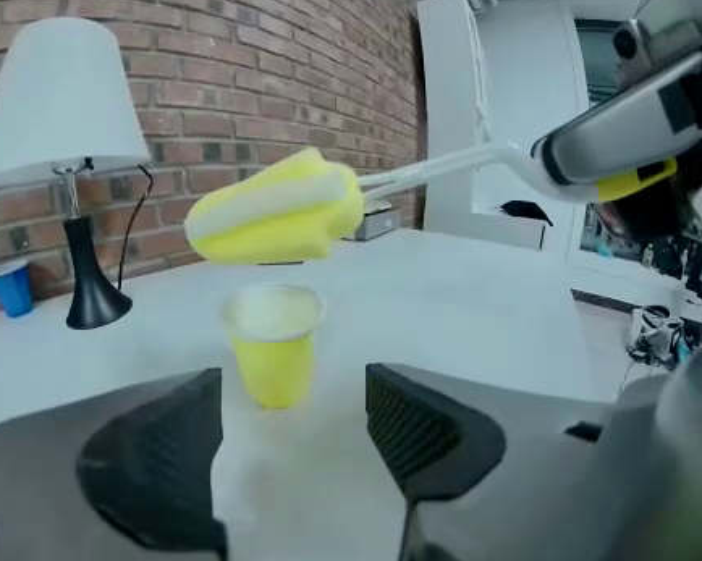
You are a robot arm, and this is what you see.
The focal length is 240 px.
distance from the brush at [283, 207] to the cup at [277, 348] is roughly 0.085 metres
distance from pixel [380, 241] to pixel [503, 309] is roughly 0.357 metres
distance from pixel [277, 191] to pixel [398, 164] is roughly 1.148 metres
distance from pixel [249, 209] to pixel [269, 435] is roughly 0.150 metres
The z-distance from the camera to pixel [398, 164] is 1.089 metres.
